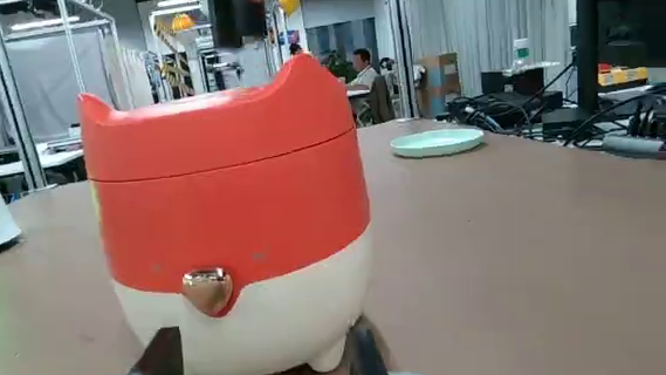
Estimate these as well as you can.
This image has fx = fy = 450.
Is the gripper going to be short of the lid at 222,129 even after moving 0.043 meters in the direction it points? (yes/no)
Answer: yes
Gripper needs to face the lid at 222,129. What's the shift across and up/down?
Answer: left 0.02 meters and up 0.07 meters
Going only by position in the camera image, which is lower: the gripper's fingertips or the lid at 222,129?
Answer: the gripper's fingertips
